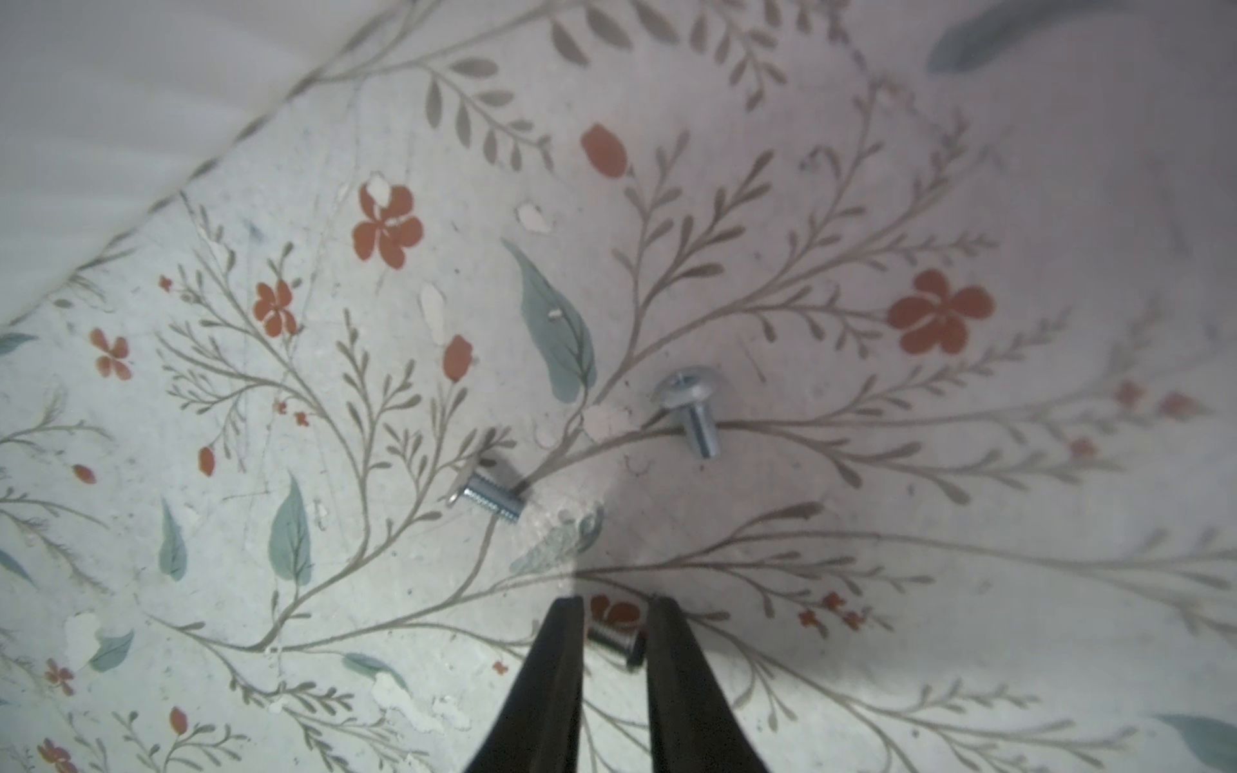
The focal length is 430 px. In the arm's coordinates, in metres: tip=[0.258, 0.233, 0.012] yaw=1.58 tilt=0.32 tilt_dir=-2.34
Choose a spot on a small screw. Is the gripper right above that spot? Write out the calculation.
Small screw: pixel (613, 641)
Going straight down, the gripper lands at: (622, 602)
Gap right in the image ≈ -0.002 m
Gap up in the image ≈ -0.010 m
Image right, in the arm's axes = (cos(yaw), sin(yaw)) = (cos(1.58), sin(1.58)) = (-0.009, 1.000)
Image up, in the arm's axes = (-sin(yaw), cos(yaw)) = (-1.000, -0.009)
Move = gap right × image right + gap up × image up = -0.002 × (-0.009, 1.000) + (-0.010) × (-1.000, -0.009) = (0.010, -0.002) m
Target = tip + move = (0.258, 0.233) + (0.010, -0.002) = (0.268, 0.231) m
Length of the move = √(0.010² + (-0.002)²) = 0.010 m
Lined up (within 0.02 m)? 0.010 < 0.02, so yes
